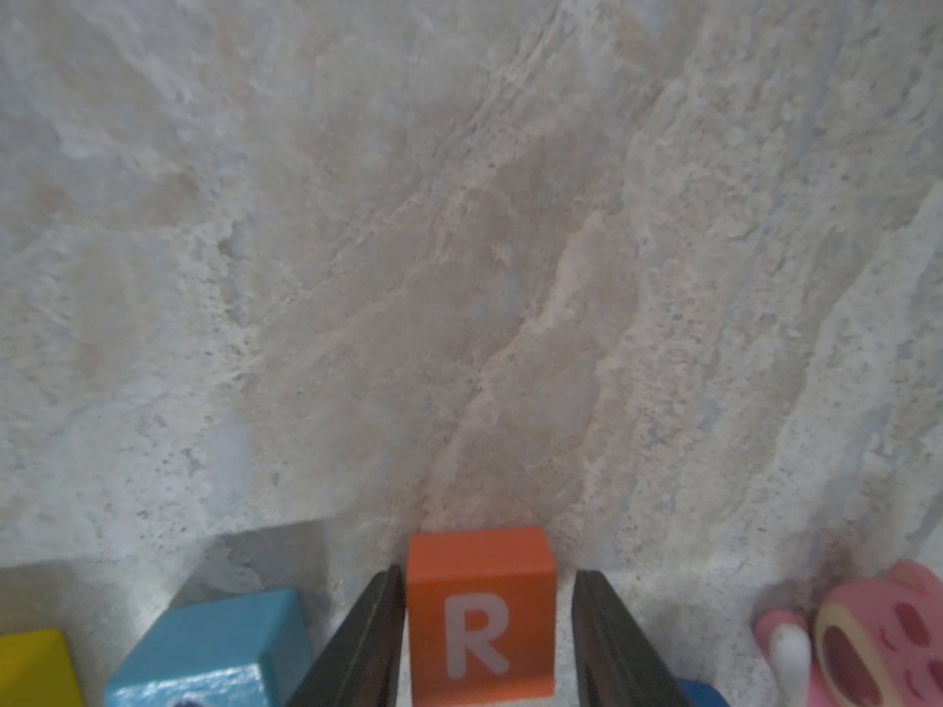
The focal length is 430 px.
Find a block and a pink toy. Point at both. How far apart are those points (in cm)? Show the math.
Block: at (481, 577), depth ≈ 8.6 cm
Pink toy: at (904, 649), depth ≈ 8.9 cm
Gap across the image ≈ 8.9 cm
Depth gap = 8.9 − 8.6 = 0.3 cm
Straight-line distance = √(gap across the image² + depth gap²) = √(8.9² + 0.3²) = 8.9 cm
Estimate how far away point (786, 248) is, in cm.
9.9
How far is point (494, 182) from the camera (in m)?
0.09
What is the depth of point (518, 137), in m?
0.09
